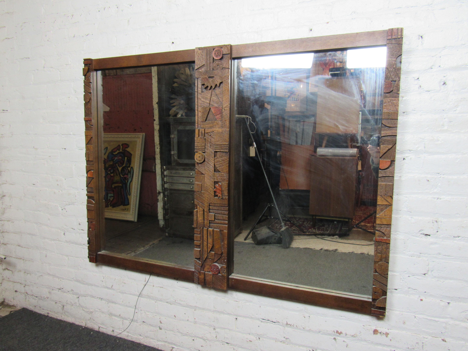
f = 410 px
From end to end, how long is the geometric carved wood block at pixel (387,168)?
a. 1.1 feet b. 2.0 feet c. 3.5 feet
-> c. 3.5 feet
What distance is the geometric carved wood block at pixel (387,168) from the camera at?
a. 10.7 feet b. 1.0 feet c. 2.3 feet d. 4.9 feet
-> d. 4.9 feet
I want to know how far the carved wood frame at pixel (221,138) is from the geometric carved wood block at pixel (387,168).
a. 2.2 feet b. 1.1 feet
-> a. 2.2 feet
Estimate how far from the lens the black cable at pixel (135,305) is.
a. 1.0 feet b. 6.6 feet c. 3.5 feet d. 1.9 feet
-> b. 6.6 feet
